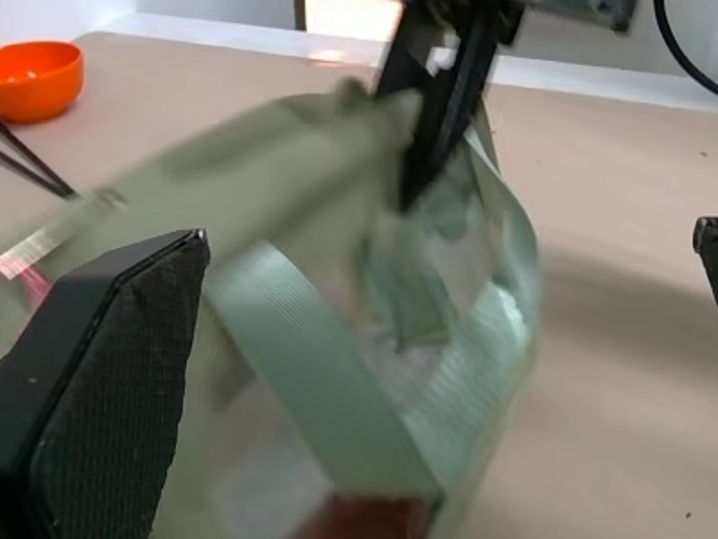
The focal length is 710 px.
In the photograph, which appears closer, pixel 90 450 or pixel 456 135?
pixel 90 450

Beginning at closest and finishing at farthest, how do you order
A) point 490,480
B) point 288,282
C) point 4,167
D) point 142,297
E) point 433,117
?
point 142,297
point 288,282
point 433,117
point 490,480
point 4,167

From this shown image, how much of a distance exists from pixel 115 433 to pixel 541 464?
0.921 feet

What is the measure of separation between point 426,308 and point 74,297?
0.578 feet

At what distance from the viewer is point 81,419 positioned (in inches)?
2.65

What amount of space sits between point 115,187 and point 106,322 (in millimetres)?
106

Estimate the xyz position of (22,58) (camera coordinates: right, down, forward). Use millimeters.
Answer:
(-329, -207, 686)

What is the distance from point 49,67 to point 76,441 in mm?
711

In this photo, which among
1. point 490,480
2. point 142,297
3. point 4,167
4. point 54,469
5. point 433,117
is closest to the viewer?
point 54,469

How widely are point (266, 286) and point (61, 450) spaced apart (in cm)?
10.7

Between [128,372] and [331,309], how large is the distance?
0.098 m

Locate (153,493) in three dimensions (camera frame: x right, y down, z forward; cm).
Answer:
(-2.3, 2.5, 8.2)

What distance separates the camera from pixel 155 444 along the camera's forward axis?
0.274ft

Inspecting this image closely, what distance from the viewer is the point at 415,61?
24.6cm

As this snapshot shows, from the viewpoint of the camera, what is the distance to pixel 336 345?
6.83 inches

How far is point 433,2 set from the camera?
0.764ft

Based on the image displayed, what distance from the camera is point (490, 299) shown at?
0.261 meters

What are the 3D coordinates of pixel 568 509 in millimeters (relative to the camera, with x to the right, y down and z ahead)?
(90, 102, 305)

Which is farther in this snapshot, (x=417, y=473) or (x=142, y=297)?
(x=417, y=473)

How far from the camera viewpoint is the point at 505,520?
11.86 inches

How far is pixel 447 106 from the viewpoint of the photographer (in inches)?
9.21

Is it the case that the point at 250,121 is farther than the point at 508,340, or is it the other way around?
the point at 508,340

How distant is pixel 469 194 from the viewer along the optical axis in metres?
0.256
